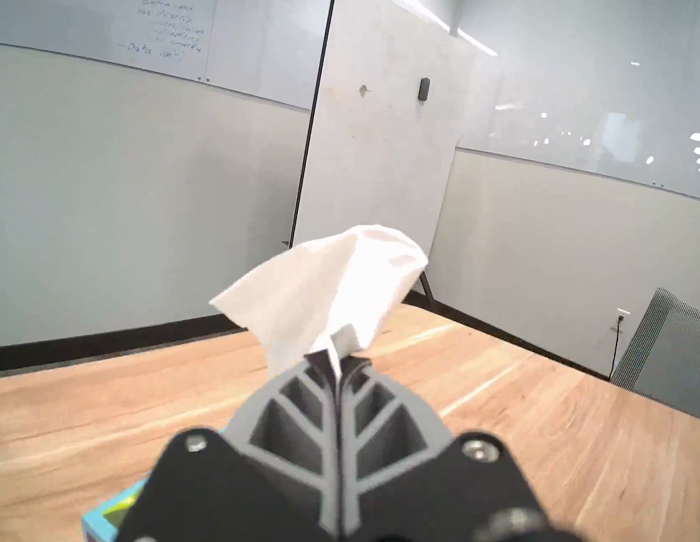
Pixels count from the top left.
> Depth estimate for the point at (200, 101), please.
1.67 m.
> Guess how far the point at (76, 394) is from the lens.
0.42 m.
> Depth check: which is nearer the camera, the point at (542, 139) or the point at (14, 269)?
The point at (14, 269).
